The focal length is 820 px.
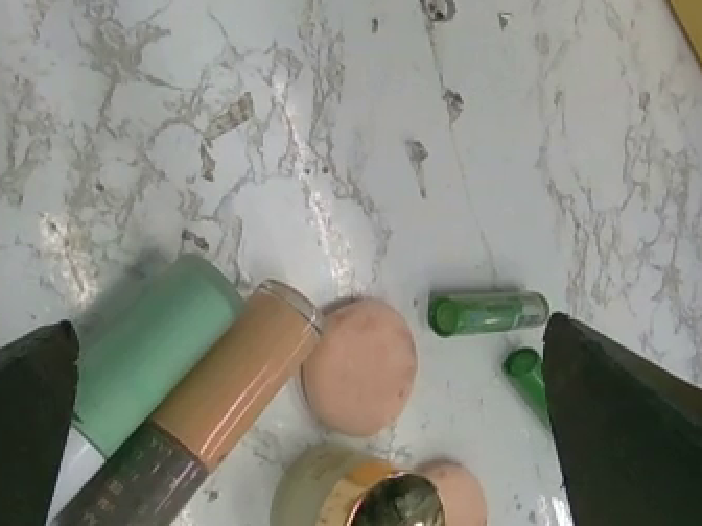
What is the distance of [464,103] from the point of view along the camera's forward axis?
1.307 feet

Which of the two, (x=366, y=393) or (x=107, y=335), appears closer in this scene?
(x=107, y=335)

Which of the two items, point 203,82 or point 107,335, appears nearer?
point 107,335

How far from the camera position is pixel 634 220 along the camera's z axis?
0.491m

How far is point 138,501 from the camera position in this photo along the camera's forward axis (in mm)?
272

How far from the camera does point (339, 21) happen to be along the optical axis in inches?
13.77

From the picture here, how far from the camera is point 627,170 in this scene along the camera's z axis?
48.4cm

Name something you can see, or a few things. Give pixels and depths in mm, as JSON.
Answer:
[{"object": "mint tube", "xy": [153, 351], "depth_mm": 275}]

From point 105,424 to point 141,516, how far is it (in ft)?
0.113

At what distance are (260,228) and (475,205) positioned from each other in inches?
4.92

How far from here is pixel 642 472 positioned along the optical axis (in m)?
0.105

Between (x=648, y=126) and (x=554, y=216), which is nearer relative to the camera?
(x=554, y=216)

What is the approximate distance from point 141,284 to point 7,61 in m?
0.091

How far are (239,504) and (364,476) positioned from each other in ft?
0.174

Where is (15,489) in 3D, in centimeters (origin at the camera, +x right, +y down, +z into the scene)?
(-4.9, 3.3, 11.8)

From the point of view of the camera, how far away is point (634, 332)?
0.496m

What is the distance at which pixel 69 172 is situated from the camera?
0.922ft

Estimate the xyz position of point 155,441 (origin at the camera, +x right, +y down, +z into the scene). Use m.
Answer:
(-0.067, 0.061, 0.280)
